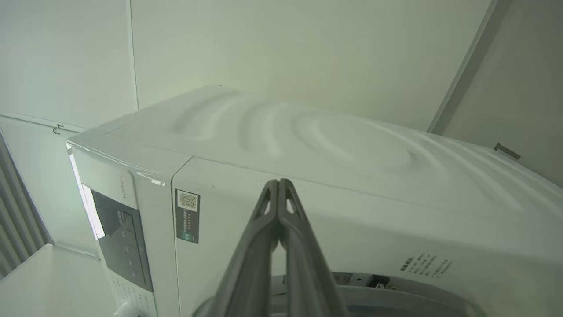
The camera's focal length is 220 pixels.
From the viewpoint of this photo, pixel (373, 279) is 0.205 meters away.
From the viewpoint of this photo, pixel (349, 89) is 0.567 meters away.
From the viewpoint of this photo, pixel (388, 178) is 0.242 meters away.
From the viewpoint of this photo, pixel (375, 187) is 0.220 meters away.
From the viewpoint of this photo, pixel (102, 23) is 0.514 meters away.
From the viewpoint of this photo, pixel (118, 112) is 0.609 meters away.
